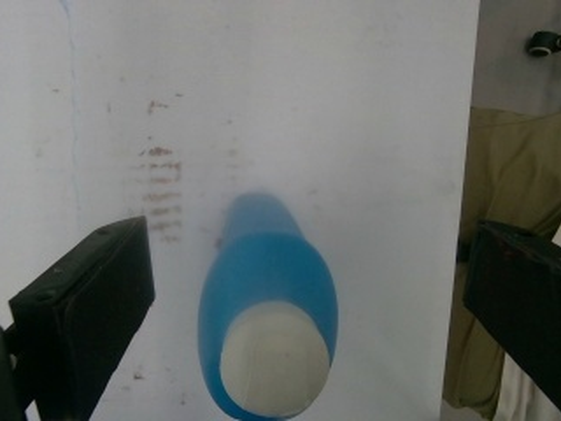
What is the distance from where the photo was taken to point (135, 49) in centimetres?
27.7

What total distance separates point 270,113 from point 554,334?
0.820ft

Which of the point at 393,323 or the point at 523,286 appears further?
the point at 393,323

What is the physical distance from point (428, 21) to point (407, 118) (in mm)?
76

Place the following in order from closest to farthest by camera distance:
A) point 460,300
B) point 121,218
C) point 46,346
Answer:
point 46,346 → point 121,218 → point 460,300

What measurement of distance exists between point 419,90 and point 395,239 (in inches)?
4.80

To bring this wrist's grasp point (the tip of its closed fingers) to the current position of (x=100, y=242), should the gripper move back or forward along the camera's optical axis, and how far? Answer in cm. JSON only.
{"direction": "back", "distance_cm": 3.0}

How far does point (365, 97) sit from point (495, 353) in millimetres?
351

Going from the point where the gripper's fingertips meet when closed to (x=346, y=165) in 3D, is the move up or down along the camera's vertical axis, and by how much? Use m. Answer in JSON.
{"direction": "up", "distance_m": 0.043}

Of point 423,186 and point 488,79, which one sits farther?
point 488,79

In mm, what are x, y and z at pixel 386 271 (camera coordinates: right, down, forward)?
(89, 51, 321)

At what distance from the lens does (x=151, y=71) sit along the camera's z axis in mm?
280

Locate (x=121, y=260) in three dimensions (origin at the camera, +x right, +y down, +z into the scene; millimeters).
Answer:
(-35, 11, 82)

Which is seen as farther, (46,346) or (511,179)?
(511,179)

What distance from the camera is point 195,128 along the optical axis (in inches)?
11.38

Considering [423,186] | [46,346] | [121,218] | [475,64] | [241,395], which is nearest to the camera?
[46,346]

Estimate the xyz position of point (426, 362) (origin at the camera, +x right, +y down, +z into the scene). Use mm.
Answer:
(128, 133, 336)

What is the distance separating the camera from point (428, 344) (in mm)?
334

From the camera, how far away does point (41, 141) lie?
0.909 feet

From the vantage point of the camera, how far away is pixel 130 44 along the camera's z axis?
0.906ft

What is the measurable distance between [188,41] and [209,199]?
0.392ft

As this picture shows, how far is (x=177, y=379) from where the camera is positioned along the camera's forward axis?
1.025ft

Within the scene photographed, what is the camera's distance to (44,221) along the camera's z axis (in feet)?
0.933

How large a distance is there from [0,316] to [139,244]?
28.1cm

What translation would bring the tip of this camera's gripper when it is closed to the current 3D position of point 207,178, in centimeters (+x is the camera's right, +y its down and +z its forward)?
(-6.4, -3.2, 18.2)

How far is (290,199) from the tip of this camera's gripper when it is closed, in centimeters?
19.2

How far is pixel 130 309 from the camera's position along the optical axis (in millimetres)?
86
